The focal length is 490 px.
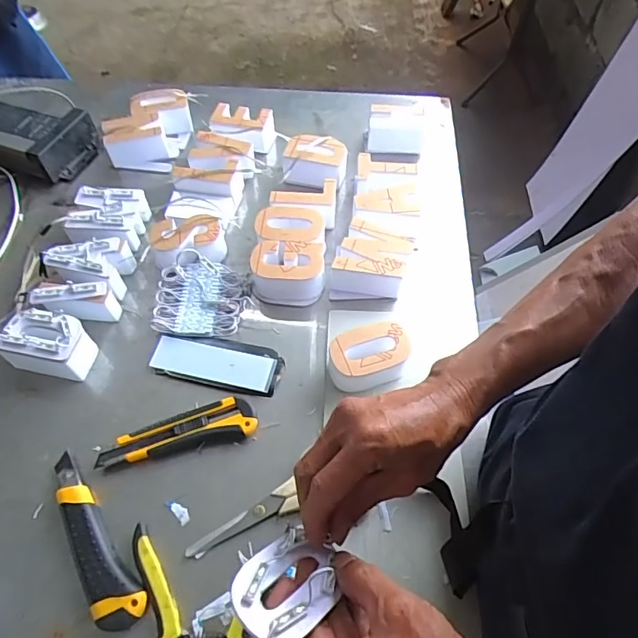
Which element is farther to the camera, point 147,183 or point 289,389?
point 147,183

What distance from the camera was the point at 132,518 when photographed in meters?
0.457

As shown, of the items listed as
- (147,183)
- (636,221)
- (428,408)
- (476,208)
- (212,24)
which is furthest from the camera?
(212,24)

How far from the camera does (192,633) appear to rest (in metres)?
0.406

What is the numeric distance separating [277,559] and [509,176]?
1721 millimetres

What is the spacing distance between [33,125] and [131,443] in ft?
1.632

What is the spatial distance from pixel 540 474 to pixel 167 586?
0.323m

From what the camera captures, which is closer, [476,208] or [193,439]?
[193,439]

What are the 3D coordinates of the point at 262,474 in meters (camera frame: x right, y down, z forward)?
(-0.056, 0.153, 0.479)

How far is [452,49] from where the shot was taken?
2.349 m

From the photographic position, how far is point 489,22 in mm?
2348

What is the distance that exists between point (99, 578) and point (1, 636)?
91 millimetres

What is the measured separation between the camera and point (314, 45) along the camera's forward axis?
222.8cm

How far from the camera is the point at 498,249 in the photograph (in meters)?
1.585

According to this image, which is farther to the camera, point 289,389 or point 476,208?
point 476,208

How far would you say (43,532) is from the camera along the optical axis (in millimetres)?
451

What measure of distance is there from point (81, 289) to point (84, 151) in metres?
0.284

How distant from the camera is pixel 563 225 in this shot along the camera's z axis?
1522 millimetres

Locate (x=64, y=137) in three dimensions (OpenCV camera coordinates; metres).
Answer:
(-0.355, -0.253, 0.681)

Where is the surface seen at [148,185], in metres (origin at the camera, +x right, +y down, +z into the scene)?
(-0.254, -0.200, 0.729)

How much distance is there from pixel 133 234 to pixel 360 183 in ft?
0.973

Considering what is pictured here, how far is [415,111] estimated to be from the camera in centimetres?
71.8

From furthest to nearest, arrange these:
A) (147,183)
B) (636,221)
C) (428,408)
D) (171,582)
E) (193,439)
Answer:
1. (147,183)
2. (193,439)
3. (171,582)
4. (636,221)
5. (428,408)
